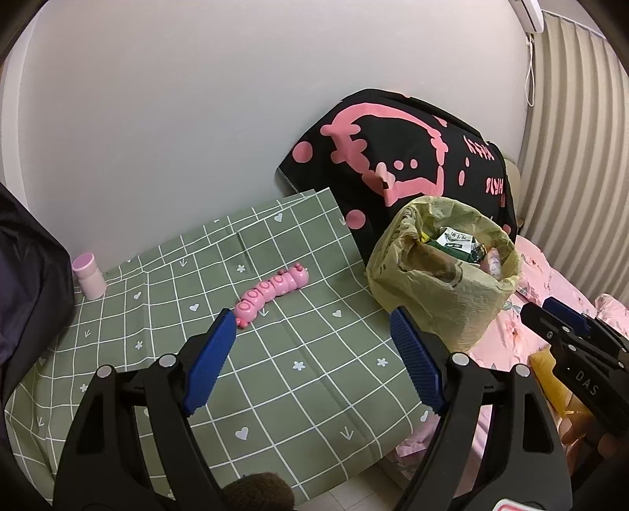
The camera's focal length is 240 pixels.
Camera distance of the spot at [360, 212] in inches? 17.5 inches.
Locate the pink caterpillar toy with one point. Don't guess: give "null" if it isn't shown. [271, 289]
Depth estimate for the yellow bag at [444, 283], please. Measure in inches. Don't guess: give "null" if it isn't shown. 10.1 inches.
